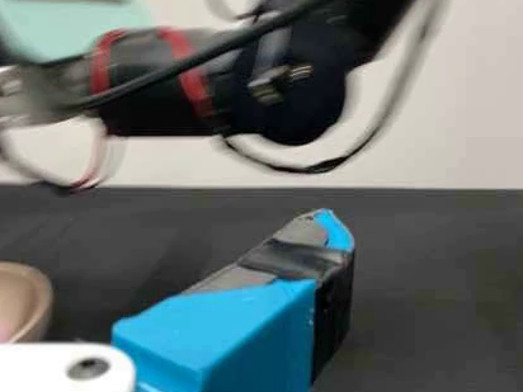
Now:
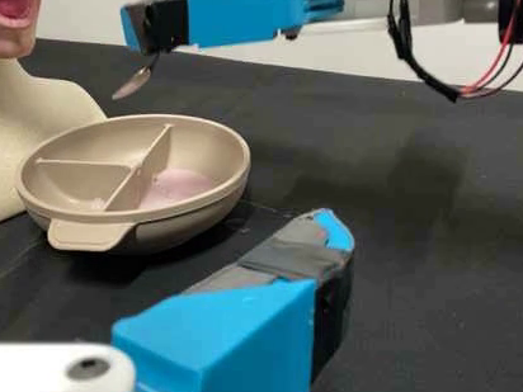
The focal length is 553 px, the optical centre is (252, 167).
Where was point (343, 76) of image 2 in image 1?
[170, 190]
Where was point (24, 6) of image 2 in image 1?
out of view
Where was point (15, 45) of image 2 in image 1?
out of view
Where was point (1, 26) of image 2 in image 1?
out of view
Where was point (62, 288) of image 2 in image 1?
out of view
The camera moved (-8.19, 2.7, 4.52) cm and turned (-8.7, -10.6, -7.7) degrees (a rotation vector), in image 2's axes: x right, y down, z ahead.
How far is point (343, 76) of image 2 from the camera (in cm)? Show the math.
Match in image 1: (170, 190)
Lens distortion: small
Corrected for the turn = (170, 190) rotated by (8.7, 10.6, 7.7) degrees = (276, 102)
Disparity in x = 276 - 343 = -67 px
Pixels from centre = 276 - 252 = 24 px
Depth = (focal length * move right - pixels from centre * move ahead) / disparity = (553 * (-8.19) - 24 * 4.52) / (-67) = (-4529.07 - 108.48) / (-67) = -4637.55 / (-67) = 69.2 cm
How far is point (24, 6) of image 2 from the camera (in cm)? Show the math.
Match in image 1: out of view, so can't triangulate
Estimated depth ≈ 40.7 cm
